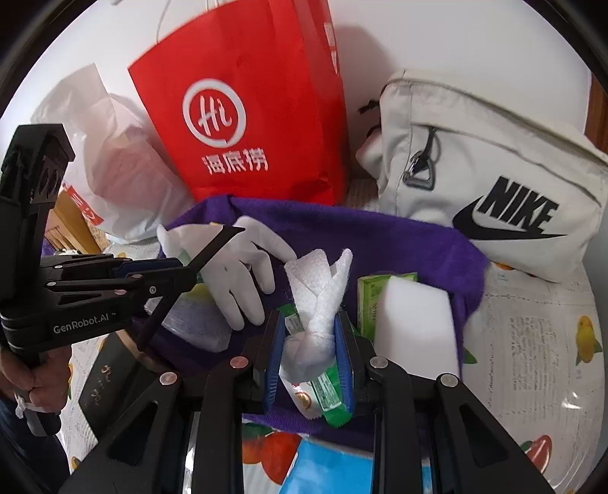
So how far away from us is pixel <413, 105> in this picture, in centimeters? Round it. Pixel <413, 105> is at a depth of 18 centimeters.
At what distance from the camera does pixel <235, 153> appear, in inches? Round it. Pixel <235, 153> appears at a camera distance of 9 inches.
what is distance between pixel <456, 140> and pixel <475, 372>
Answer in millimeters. The direct distance between pixel <456, 140> and pixel <475, 372> works out to 208 millimeters.
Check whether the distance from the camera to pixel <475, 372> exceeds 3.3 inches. yes
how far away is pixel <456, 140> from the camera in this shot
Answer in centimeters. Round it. Pixel <456, 140> sits 16 centimeters from the camera.
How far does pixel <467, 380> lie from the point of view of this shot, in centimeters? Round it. In camera coordinates, pixel <467, 380> has a depth of 15 centimeters.
